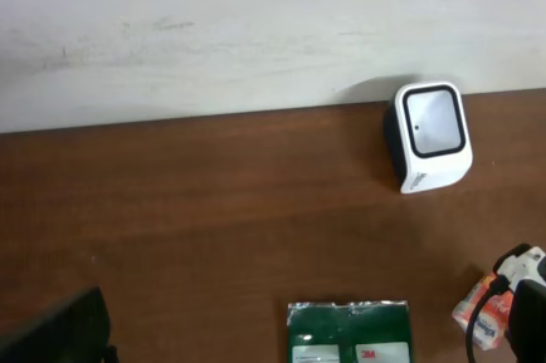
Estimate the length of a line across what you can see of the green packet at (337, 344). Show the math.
Actual size ~ 13.8 cm
Opposite edges: (288, 344), (410, 344)
Size in the image = 410 - 288 = 122 px
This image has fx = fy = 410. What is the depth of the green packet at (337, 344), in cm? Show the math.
Depth = focal length * actual size / size in the image = 410 * 13.8 / 122 = 46.4 cm
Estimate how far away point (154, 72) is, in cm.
44.8
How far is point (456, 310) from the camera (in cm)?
47.7
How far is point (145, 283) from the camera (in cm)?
45.6
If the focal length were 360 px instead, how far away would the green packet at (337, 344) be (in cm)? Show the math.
Depth = focal length * actual size / size in the image = 360 * 13.8 / 122 = 40.7 cm
